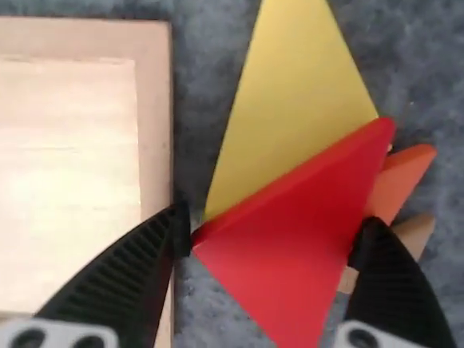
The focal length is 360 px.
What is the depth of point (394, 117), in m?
0.11
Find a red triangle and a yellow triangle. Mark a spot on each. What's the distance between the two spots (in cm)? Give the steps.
Red triangle: at (276, 250), depth ≈ 10.7 cm
Yellow triangle: at (301, 98), depth ≈ 10.2 cm
Difference across the image ≈ 4.5 cm
Depth difference = 10.7 − 10.2 = 0.5 cm
Total distance = √(difference across the image² + depth difference²) = √(4.5² + 0.5²) = 4.5 cm
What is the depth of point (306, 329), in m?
0.12
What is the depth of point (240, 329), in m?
0.14
